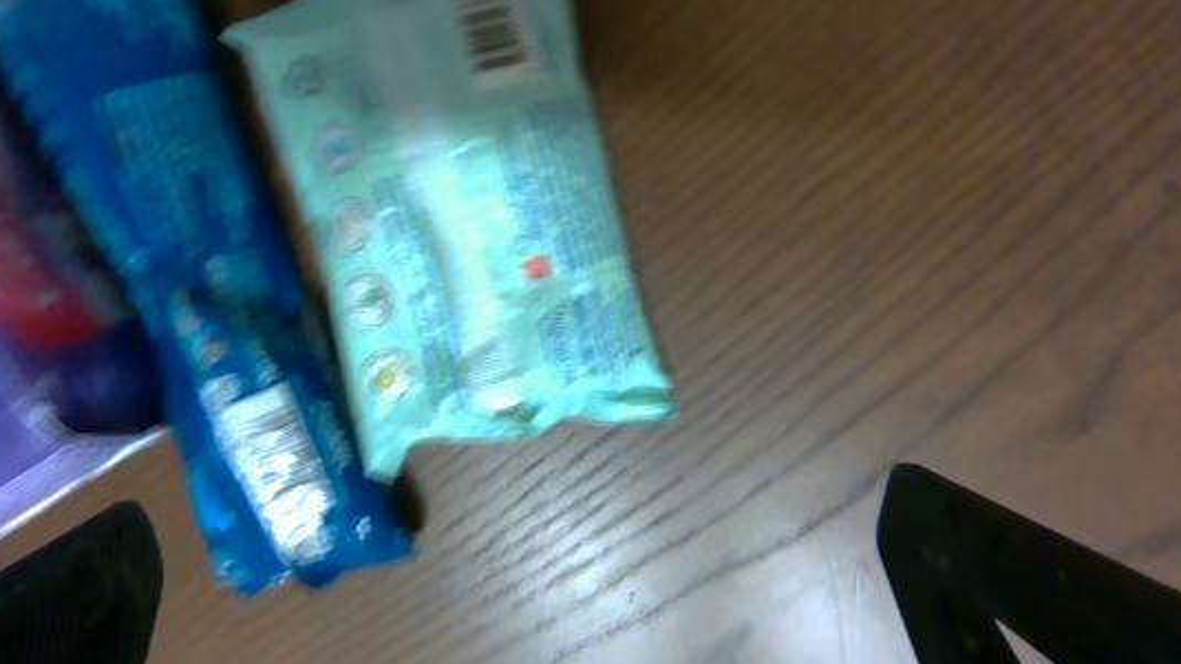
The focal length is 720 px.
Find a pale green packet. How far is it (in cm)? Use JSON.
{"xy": [411, 67], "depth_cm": 16.6}
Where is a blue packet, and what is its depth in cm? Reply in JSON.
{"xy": [89, 1], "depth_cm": 17.2}
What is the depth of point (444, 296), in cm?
17.2
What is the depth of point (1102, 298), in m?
0.179
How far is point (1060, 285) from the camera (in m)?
0.180
